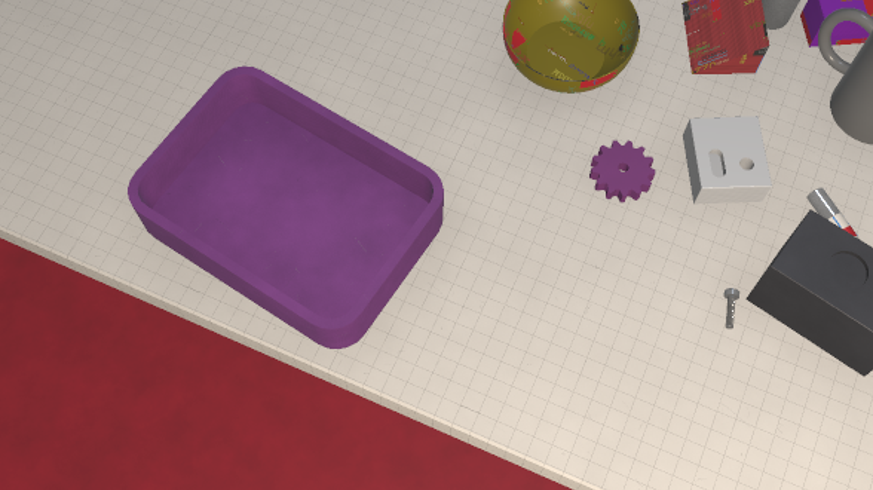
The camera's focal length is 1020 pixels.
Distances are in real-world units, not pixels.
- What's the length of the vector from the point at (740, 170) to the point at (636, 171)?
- 3in.
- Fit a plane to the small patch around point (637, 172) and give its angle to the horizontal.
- 0 degrees.
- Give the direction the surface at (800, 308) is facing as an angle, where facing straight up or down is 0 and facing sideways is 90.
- 90 degrees.
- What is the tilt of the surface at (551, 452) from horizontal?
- 0 degrees.
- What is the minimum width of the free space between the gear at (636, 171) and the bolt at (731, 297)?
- 4in.
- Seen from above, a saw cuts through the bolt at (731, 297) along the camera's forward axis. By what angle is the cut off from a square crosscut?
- 79 degrees.
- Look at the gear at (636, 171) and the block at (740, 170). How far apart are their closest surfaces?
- 1in.
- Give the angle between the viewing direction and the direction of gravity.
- 24 degrees.
